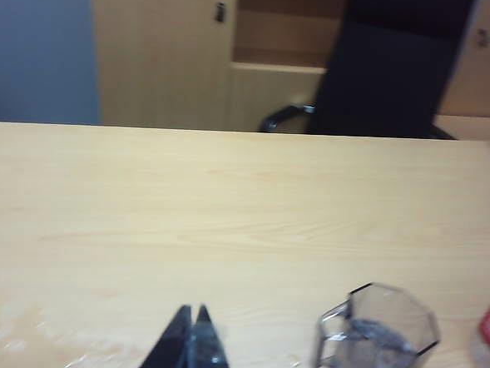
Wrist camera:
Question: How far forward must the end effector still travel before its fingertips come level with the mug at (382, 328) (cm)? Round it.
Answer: 17 cm

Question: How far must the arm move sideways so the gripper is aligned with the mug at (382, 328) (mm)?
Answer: 149 mm right

